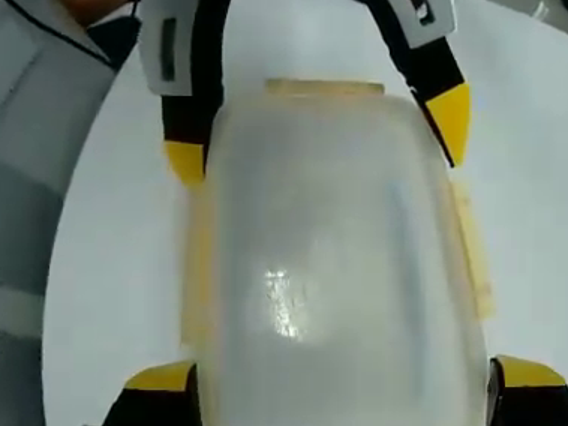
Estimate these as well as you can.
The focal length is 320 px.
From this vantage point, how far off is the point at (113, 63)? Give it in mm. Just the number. 272
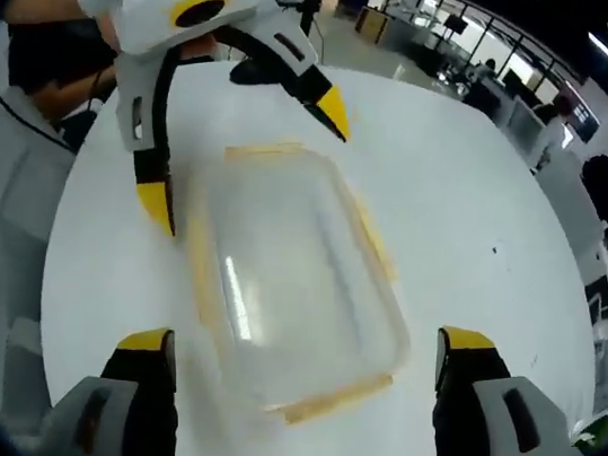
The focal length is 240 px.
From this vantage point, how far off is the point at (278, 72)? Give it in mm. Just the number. 129
